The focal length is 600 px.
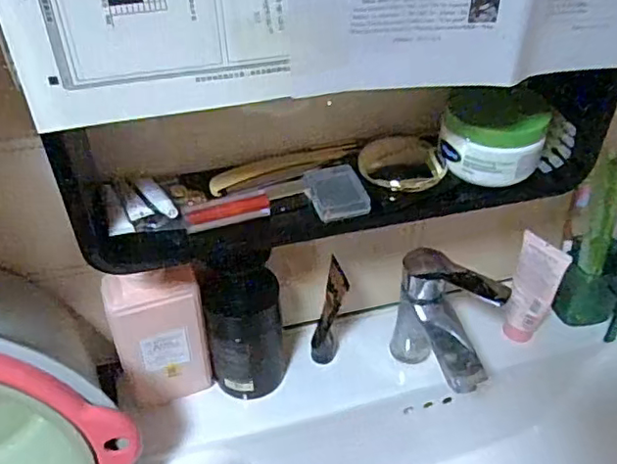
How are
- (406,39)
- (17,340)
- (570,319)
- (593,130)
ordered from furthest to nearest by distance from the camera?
(570,319)
(17,340)
(593,130)
(406,39)

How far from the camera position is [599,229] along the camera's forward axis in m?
0.749

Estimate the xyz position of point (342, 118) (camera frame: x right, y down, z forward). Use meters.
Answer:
(0.035, -0.118, 0.629)

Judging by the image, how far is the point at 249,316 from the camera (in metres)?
0.632

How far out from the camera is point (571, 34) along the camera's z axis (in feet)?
1.338

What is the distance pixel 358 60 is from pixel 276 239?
22.2cm

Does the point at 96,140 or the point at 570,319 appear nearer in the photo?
the point at 96,140

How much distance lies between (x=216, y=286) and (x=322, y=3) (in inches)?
12.86

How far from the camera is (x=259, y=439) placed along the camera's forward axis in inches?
27.45

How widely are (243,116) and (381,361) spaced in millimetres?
345

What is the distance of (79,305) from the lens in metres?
0.641

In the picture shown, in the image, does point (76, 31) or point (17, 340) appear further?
point (17, 340)

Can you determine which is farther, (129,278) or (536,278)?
(536,278)

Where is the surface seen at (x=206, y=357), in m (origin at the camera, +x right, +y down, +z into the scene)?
(-0.113, 0.139, 0.661)

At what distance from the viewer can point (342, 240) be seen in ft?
2.371

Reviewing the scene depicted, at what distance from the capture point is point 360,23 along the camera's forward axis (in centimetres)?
36.6

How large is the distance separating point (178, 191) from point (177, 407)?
0.923ft

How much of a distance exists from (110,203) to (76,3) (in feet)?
0.656

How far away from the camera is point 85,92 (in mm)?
349

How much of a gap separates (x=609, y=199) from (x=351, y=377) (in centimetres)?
39.2

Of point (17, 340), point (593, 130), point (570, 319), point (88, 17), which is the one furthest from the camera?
point (570, 319)

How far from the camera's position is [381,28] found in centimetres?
37.1

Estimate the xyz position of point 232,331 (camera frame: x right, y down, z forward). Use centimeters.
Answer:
(-8.1, 10.6, 63.8)
